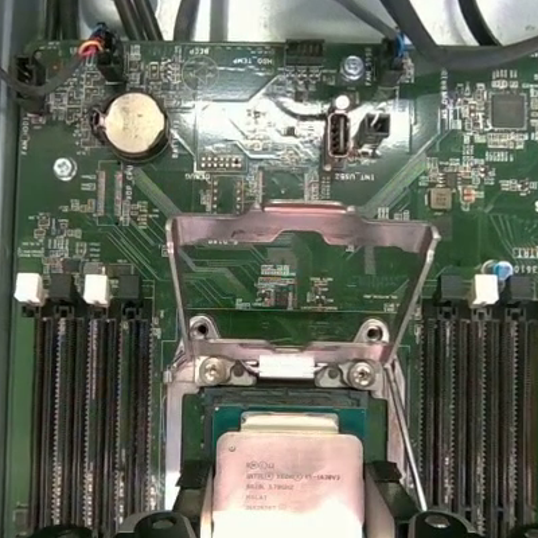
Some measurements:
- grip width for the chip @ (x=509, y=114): 1.2 centimeters
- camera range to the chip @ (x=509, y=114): 17.5 centimeters
